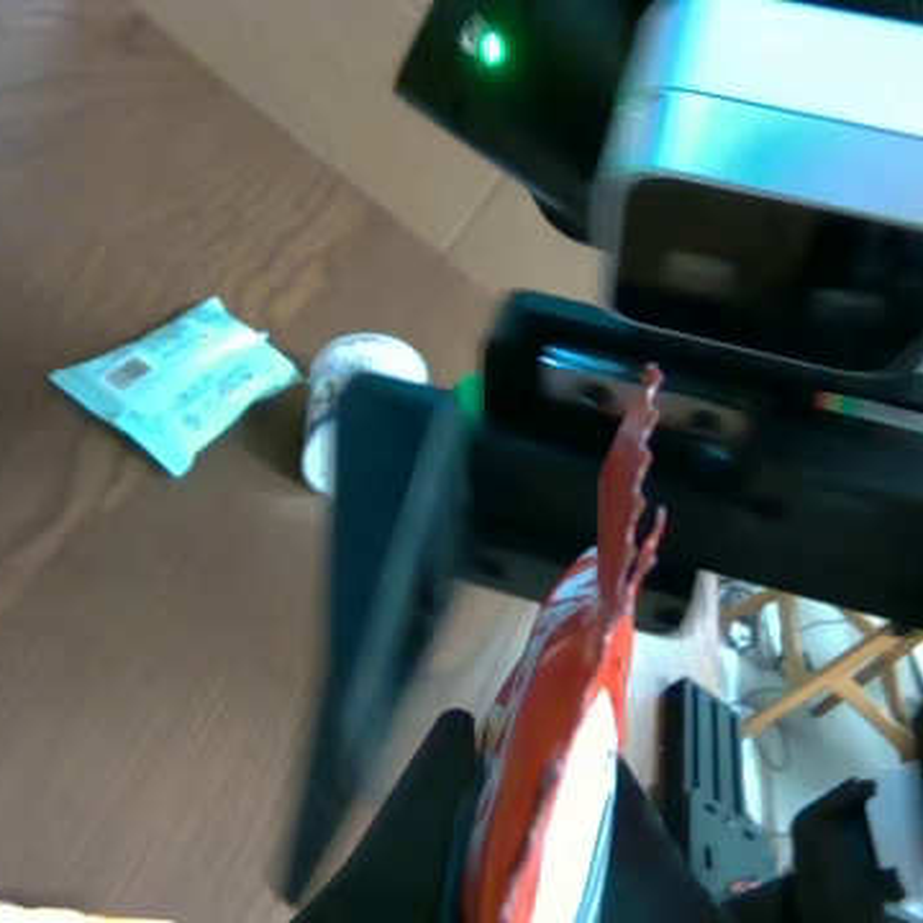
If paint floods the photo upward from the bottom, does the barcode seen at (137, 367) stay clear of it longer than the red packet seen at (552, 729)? yes
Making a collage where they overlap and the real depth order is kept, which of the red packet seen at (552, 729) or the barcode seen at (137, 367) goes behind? the barcode
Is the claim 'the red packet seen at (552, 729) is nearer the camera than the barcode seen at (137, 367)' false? no
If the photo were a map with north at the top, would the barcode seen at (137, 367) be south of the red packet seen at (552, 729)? no
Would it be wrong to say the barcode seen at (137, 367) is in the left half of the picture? no
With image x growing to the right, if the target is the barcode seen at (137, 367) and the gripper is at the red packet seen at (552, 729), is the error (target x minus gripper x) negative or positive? negative
